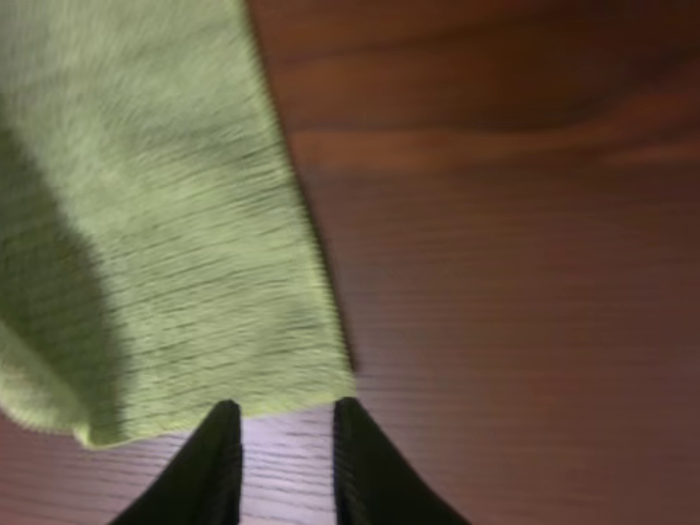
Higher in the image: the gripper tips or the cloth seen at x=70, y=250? the cloth seen at x=70, y=250
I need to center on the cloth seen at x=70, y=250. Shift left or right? left
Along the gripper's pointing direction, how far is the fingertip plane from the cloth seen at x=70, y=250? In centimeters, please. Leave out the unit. 12.5
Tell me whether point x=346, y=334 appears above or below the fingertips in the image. above
